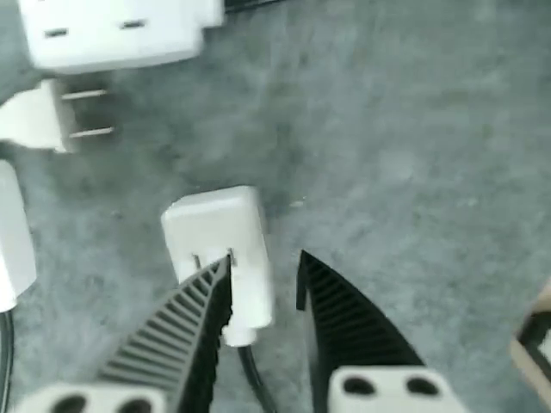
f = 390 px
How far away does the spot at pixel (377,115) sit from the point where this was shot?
12.3 cm
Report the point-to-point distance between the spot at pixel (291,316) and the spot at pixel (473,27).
11.3 cm
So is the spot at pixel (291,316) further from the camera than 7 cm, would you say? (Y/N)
Y
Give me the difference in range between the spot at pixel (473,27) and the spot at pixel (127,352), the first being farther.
2.8 cm
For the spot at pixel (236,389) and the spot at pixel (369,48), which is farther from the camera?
the spot at pixel (236,389)
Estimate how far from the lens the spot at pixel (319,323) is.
9.1 cm
